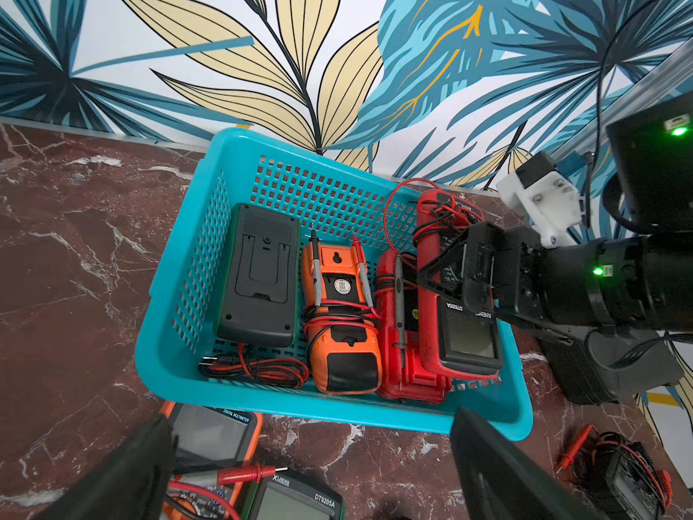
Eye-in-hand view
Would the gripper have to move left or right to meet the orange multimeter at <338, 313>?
right
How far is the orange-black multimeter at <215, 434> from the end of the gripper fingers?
around 0.184 m
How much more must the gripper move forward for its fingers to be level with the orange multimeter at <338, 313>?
around 0.200 m
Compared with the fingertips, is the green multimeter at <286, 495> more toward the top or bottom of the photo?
bottom
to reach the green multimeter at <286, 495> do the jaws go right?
no
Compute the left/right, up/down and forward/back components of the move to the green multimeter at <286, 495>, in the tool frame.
0.023 m left, 0.193 m down, 0.074 m forward
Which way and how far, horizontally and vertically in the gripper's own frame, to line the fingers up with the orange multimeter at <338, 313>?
0.028 m right, 0.108 m down
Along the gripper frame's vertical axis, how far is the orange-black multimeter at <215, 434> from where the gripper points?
0.139 m down
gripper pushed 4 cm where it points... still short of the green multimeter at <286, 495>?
yes
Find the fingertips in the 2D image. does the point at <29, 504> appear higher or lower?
lower
